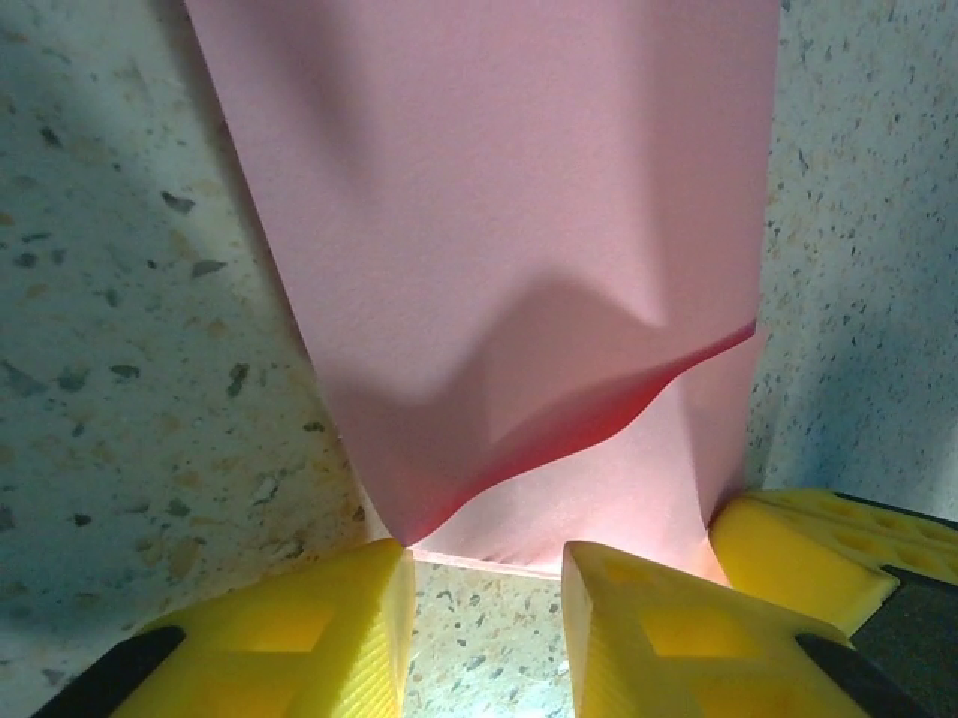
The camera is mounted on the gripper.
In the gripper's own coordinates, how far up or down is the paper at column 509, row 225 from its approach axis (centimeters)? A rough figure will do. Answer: 5 centimeters up
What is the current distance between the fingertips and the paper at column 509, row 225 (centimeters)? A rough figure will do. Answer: 5 centimeters
